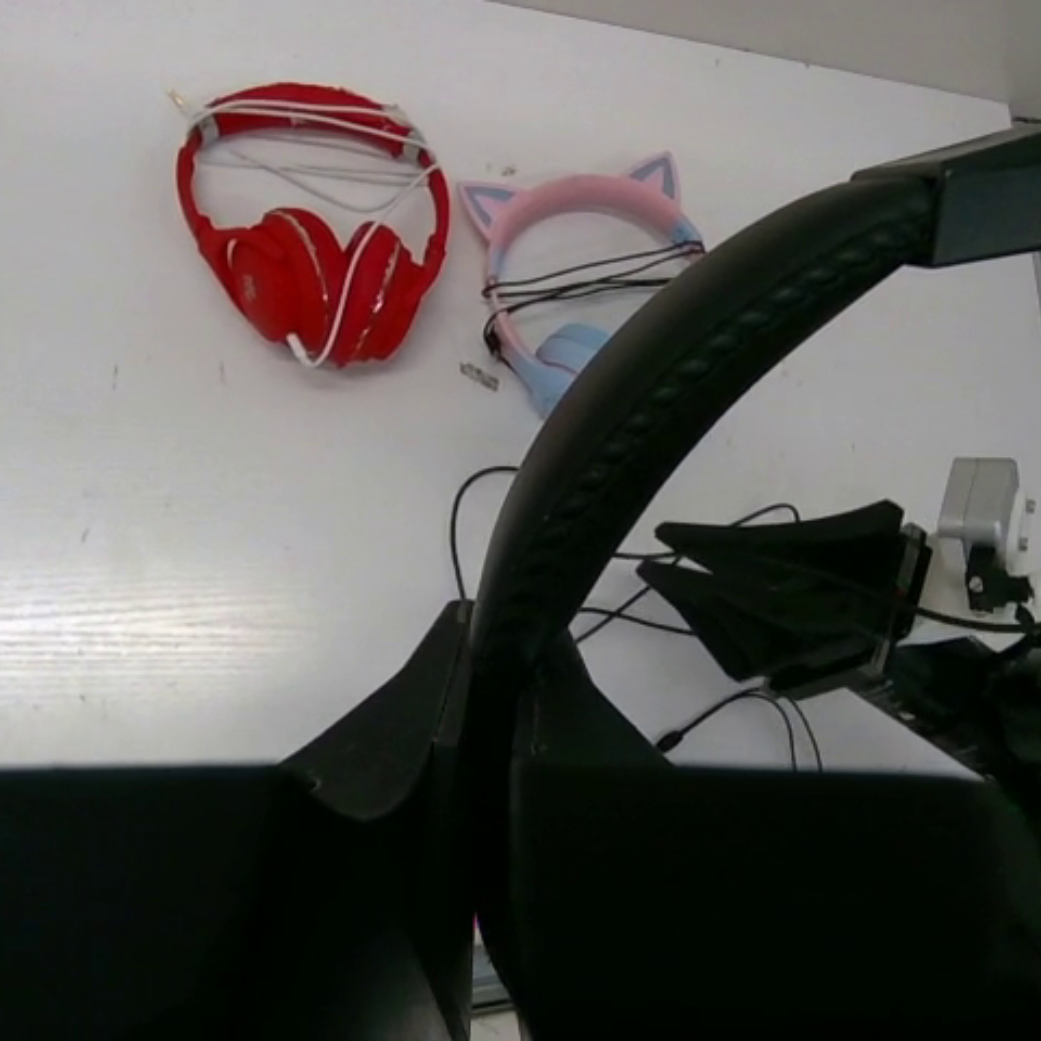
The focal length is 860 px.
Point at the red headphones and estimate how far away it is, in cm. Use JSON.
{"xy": [337, 302], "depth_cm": 51.6}
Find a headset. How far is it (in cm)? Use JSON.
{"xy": [640, 196], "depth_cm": 64.2}
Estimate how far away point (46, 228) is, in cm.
53.6
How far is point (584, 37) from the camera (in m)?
0.687
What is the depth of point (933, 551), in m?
0.372
